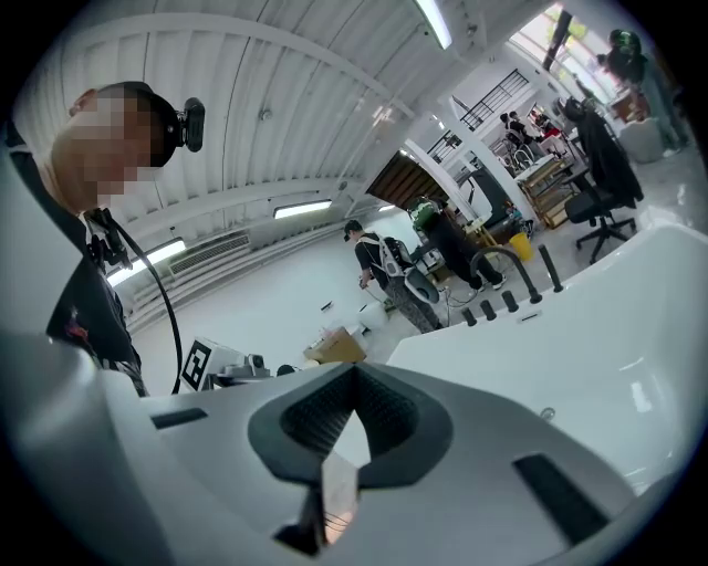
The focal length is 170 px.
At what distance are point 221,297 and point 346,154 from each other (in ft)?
9.825

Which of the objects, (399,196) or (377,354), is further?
(399,196)

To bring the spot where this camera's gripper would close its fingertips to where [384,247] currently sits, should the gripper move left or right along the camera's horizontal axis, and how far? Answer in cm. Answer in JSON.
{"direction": "right", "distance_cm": 26.1}

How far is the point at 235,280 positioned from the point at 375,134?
10.678ft

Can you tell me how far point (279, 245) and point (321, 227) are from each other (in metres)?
1.161

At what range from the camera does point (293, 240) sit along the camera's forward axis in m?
2.911

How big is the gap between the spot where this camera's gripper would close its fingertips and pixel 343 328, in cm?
235.9

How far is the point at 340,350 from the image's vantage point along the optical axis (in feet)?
7.238

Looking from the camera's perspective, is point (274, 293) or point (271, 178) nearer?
point (271, 178)

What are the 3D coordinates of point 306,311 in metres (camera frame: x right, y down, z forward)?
(-0.912, 0.540, 2.947)

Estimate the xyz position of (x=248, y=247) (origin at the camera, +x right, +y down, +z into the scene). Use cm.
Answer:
(-160.4, -51.3, 218.3)

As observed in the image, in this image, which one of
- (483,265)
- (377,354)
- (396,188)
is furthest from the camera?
(396,188)

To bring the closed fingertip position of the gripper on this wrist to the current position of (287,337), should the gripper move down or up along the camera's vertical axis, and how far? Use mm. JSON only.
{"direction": "down", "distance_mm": 885}

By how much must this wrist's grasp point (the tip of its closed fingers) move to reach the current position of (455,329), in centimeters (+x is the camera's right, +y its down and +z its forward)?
(45.6, 16.8, 57.4)

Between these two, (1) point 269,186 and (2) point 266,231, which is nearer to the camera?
(1) point 269,186

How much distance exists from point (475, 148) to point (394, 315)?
302.3cm

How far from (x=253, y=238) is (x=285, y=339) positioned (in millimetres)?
1745

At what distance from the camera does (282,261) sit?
3076mm

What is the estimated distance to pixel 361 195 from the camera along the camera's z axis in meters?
3.185

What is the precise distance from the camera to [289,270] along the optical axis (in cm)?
307.7

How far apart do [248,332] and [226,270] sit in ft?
3.332

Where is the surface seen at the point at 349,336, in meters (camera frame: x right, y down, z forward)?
(-0.115, 0.807, 2.370)

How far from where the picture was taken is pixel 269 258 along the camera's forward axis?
2843 mm

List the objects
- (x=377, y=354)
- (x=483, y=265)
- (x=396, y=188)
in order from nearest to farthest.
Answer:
1. (x=483, y=265)
2. (x=377, y=354)
3. (x=396, y=188)

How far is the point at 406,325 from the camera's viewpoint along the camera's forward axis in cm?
235.9

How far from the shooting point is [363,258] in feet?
5.240

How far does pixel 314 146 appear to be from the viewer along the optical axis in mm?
1668
